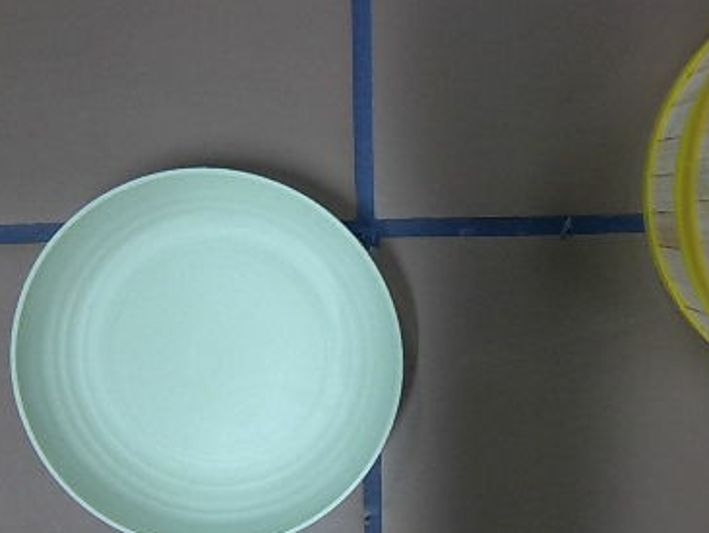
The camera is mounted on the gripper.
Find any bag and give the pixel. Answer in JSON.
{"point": null}
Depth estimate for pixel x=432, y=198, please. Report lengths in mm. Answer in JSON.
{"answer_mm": 484}
